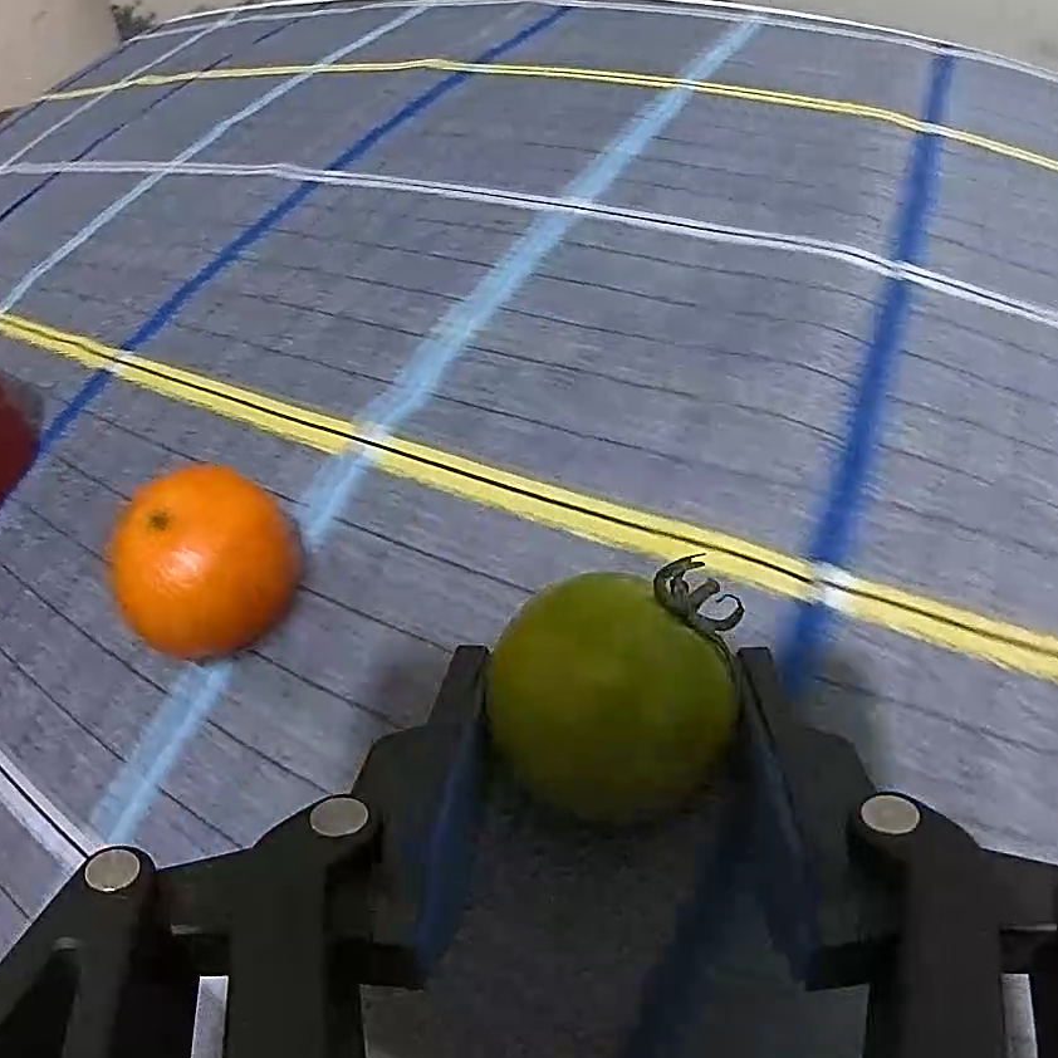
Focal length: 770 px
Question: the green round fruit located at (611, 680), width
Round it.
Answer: 3 centimeters

